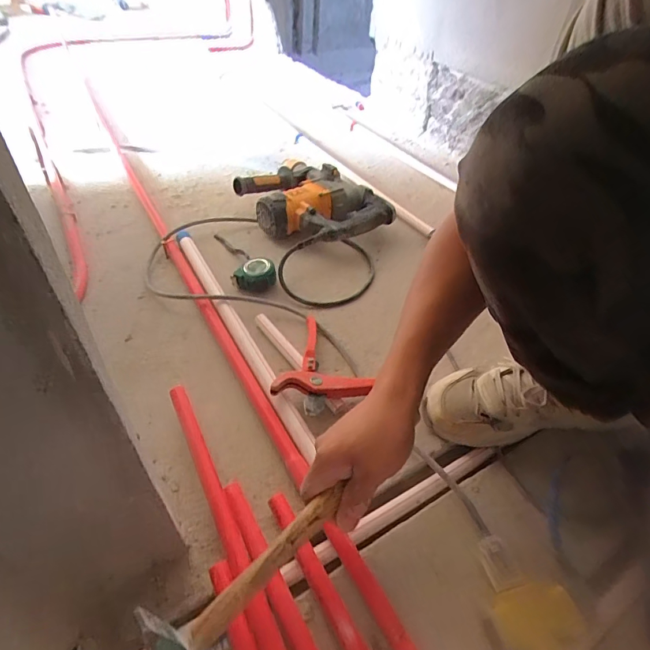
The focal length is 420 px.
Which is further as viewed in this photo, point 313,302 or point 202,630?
point 313,302

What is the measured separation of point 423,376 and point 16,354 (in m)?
0.321

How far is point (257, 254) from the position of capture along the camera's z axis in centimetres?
81.6

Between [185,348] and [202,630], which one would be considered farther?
[185,348]

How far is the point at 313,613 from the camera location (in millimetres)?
411

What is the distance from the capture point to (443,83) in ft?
3.933

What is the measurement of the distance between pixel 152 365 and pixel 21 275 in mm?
458

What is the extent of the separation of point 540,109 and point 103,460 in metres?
0.331

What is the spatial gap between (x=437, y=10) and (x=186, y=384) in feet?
3.741

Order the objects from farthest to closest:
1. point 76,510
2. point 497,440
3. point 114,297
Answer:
point 114,297, point 497,440, point 76,510

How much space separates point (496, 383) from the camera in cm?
54.8

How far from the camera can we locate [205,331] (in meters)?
0.660

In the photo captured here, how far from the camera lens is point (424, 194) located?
108.7 centimetres

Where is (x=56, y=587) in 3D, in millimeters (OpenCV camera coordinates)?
(-218, 213, 340)

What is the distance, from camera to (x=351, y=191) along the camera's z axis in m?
0.892

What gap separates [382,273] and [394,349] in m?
0.414

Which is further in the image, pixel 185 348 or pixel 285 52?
pixel 285 52

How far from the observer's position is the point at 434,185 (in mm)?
1110

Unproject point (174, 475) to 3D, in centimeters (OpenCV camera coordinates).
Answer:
(-17.9, 17.9, 50.0)

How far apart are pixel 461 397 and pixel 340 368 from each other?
0.180 metres

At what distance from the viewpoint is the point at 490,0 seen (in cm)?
102.0

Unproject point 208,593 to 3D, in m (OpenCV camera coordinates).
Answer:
(-0.117, 0.268, 0.419)

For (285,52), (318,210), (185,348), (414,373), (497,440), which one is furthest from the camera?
(285,52)
